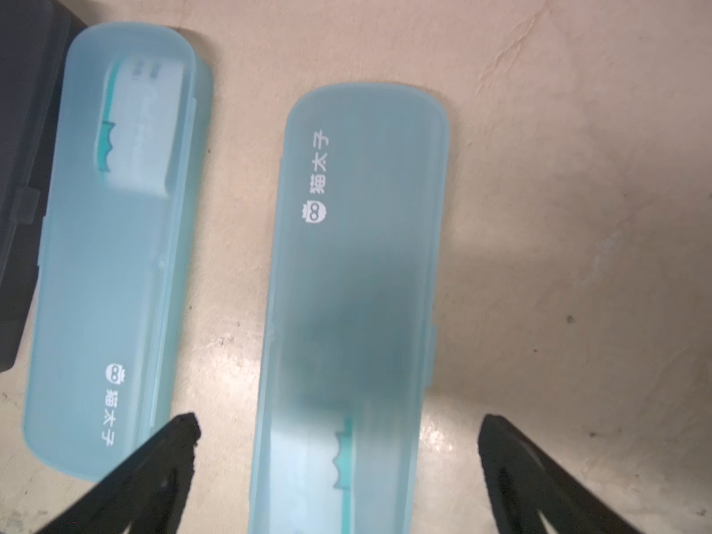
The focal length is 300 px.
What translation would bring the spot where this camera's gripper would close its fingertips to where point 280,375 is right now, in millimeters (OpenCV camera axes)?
(-30, -3, 42)

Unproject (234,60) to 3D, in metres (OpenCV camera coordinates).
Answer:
(-0.066, -0.104, 0.157)

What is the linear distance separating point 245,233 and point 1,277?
13.4 centimetres

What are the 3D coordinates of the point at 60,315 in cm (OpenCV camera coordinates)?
(-15.3, 2.4, 14.5)

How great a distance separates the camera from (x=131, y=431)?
0.143m

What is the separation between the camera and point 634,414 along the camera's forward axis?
5.60 inches

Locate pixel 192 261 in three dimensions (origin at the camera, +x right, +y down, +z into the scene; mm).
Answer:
(-90, -3, 159)

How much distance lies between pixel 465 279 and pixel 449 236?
0.021m

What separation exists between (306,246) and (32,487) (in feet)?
0.710

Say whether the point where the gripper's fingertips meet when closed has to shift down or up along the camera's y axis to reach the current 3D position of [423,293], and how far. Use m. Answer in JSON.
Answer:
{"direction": "up", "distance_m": 0.039}

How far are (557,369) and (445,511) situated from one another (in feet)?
0.272

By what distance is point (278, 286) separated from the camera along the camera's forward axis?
0.452ft

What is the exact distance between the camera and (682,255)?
0.462 feet

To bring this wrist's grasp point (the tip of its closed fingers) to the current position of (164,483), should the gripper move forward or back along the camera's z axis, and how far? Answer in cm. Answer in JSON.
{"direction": "back", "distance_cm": 1.7}

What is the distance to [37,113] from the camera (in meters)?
0.144

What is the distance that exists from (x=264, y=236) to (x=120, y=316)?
0.080 metres

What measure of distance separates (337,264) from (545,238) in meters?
0.097

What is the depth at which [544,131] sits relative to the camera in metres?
0.145

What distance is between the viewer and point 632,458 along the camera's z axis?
0.142m

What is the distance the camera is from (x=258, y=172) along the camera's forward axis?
15.6cm

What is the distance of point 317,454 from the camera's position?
13.7 cm

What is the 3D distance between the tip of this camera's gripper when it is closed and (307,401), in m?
0.046
